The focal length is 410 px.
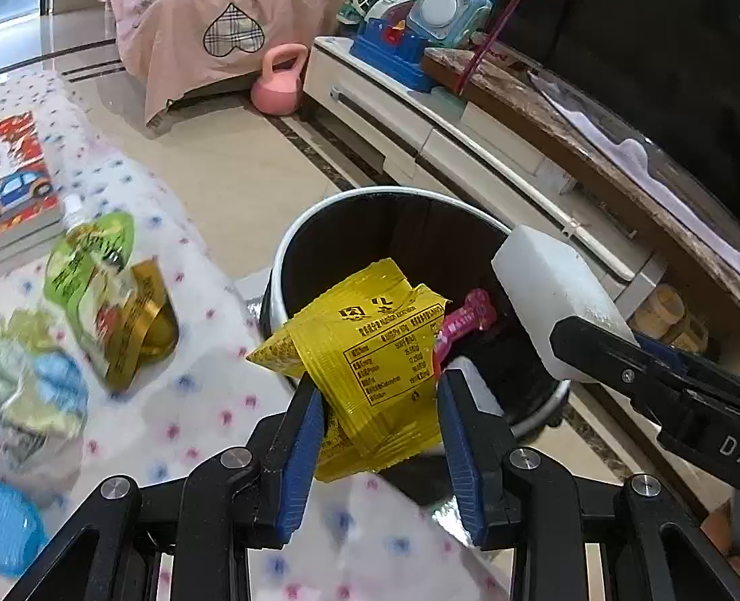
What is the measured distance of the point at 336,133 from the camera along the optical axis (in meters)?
1.300

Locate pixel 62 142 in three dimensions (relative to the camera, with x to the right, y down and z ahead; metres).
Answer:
(-0.287, -0.141, 0.284)

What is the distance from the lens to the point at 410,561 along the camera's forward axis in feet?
0.561

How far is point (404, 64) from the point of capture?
966 mm

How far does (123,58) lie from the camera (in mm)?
1008

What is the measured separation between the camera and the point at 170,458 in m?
0.175

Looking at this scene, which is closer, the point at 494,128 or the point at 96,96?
the point at 494,128

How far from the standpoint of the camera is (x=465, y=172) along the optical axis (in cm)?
91.1

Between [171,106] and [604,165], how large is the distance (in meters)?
1.360

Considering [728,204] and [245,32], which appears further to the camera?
[245,32]

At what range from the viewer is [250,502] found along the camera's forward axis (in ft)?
0.230

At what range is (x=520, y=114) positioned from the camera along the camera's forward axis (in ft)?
2.502

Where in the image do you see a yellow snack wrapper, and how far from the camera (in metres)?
(372, 367), 0.111 metres

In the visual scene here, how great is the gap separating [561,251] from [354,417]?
133 mm

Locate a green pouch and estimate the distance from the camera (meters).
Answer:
[93, 256], 0.195 meters

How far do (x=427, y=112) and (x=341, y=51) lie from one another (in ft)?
1.312

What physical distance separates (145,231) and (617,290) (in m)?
0.819

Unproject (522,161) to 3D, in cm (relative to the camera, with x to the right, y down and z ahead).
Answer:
(34.2, -30.8, 84.3)

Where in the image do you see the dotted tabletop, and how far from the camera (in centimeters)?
[184,414], 19.0 centimeters

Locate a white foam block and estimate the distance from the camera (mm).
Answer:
(552, 293), 163 mm

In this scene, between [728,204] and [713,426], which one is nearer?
[713,426]
